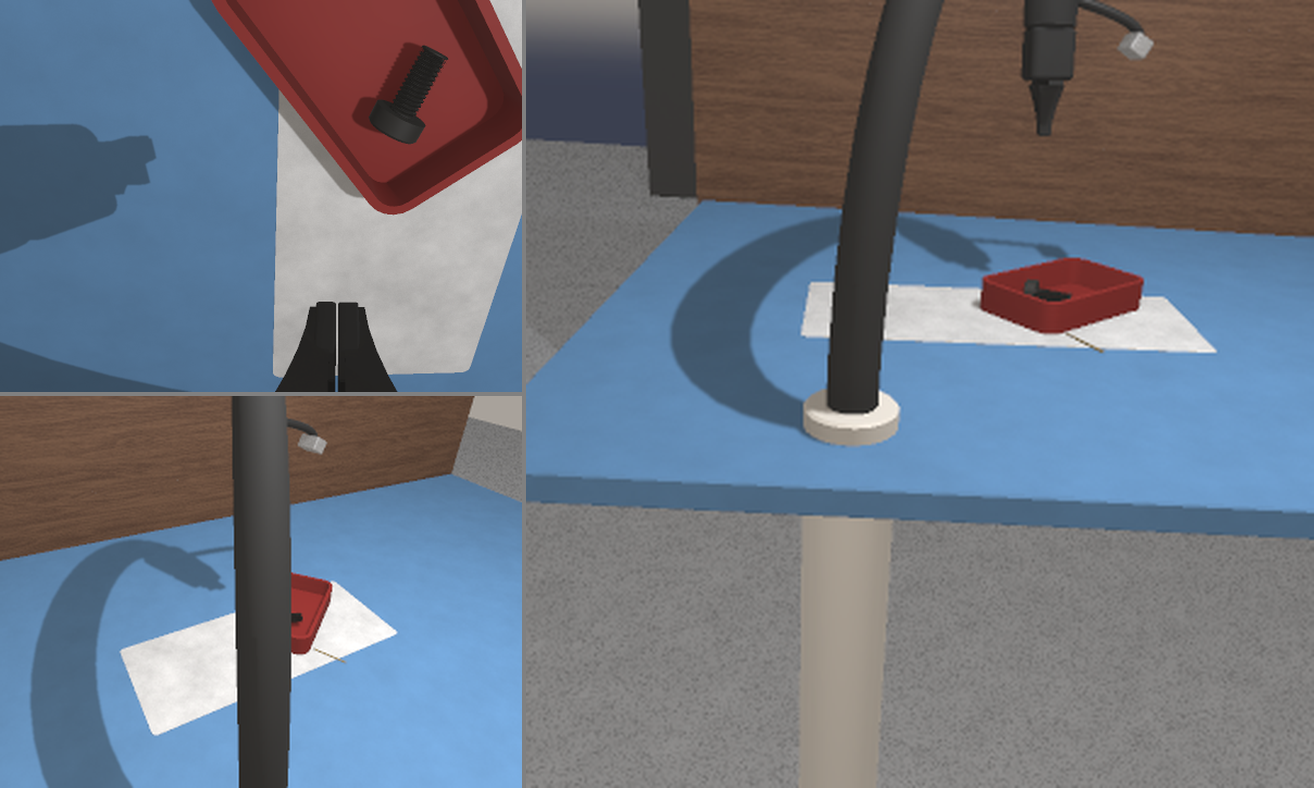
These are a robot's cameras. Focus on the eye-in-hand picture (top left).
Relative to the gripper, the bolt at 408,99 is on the right.
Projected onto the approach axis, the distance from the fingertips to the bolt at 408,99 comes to 19 centimeters.
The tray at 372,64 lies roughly 22 centimeters from the fingertips.
